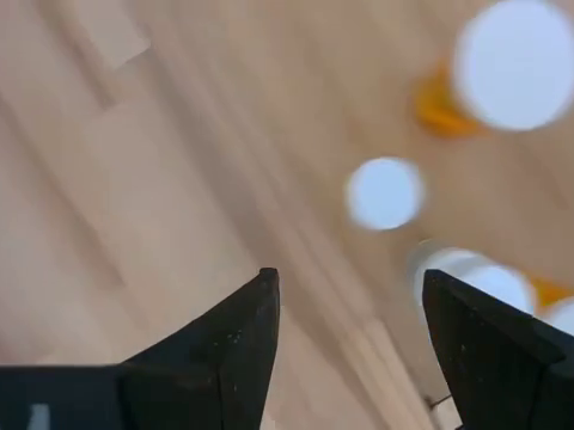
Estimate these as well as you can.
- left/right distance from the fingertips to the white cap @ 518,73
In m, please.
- Roughly 0.056 m to the right for the white cap @ 518,73.
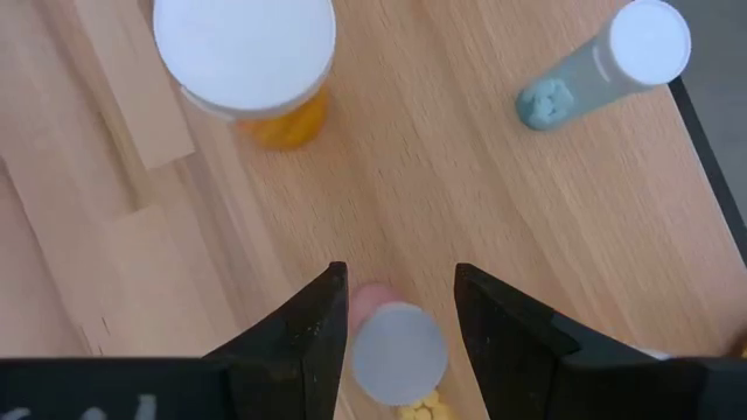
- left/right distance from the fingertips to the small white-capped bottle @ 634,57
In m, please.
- Roughly 0.065 m to the right for the small white-capped bottle @ 634,57.
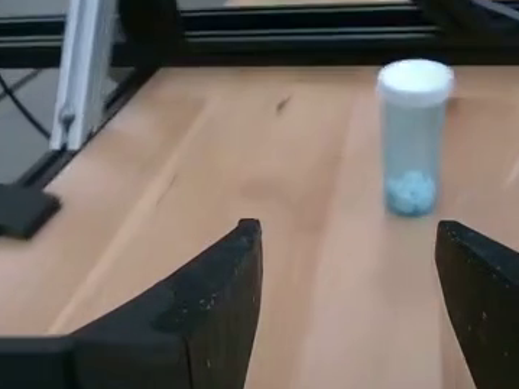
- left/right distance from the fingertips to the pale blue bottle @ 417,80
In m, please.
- Roughly 0.027 m to the right for the pale blue bottle @ 417,80.
